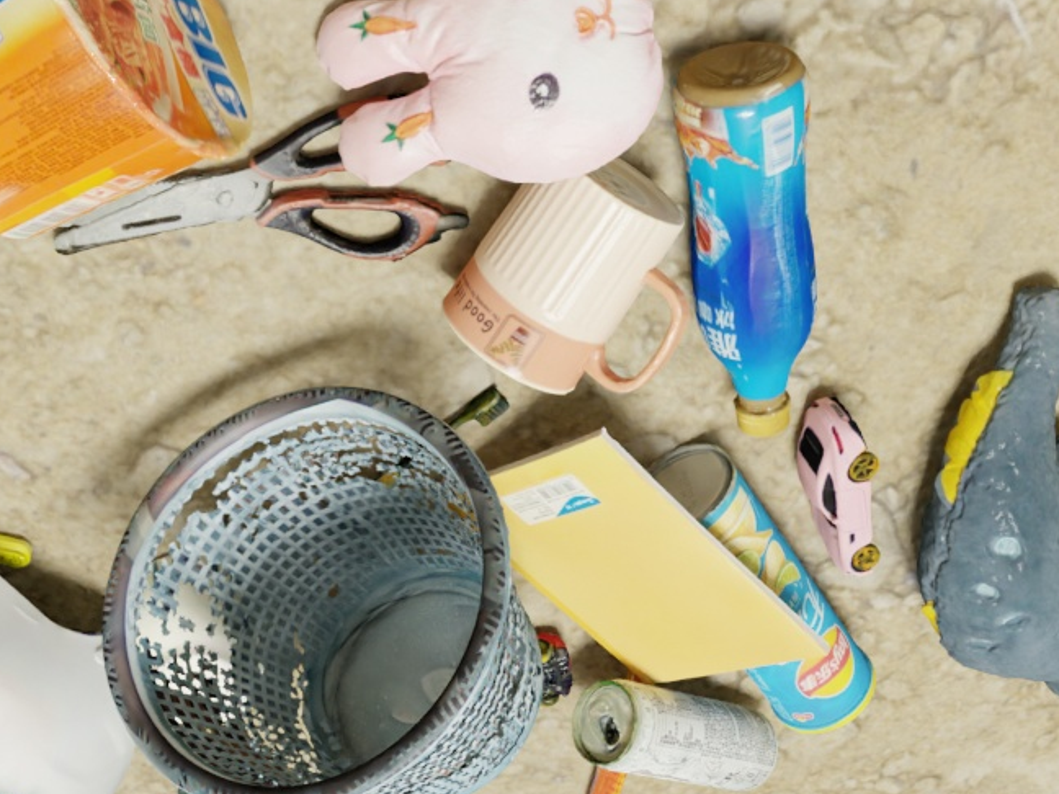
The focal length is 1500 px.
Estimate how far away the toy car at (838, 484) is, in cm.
89.3
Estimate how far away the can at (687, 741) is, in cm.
98.4
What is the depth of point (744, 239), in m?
0.754
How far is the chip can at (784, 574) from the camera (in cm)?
92.8
